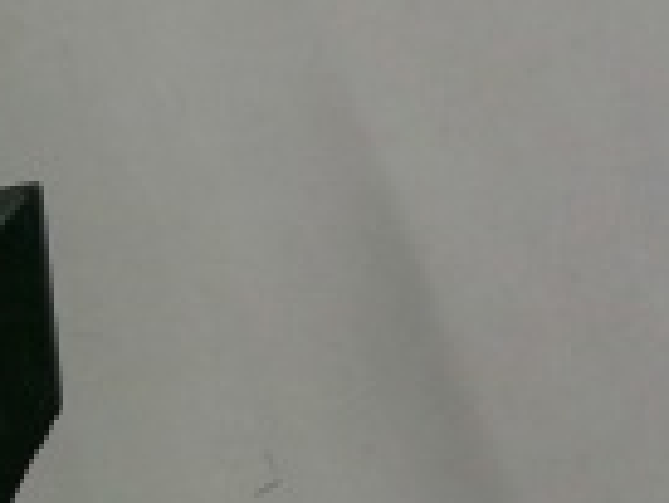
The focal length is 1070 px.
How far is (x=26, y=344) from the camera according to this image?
97 mm

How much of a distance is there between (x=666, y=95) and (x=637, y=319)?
0.161ft

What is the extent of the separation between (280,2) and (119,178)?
0.171ft

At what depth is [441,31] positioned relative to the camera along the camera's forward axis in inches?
9.05

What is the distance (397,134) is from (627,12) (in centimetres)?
5.7

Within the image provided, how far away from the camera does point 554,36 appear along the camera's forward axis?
0.751 ft

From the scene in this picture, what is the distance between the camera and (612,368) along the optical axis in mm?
222

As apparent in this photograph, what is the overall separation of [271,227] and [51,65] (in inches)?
2.38

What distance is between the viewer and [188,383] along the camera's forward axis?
225 mm

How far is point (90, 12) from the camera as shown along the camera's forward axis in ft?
0.765

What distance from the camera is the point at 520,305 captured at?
0.224 metres

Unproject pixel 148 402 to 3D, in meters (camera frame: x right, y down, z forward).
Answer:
(-0.039, 0.031, 0.225)

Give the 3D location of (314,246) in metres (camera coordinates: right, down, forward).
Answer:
(-0.004, -0.001, 0.227)

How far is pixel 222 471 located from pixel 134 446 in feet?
0.062

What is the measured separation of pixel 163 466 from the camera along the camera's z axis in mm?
223

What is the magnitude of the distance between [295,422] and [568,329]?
0.060m

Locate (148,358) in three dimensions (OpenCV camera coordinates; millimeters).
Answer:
(-39, 22, 225)

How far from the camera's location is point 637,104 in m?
0.227
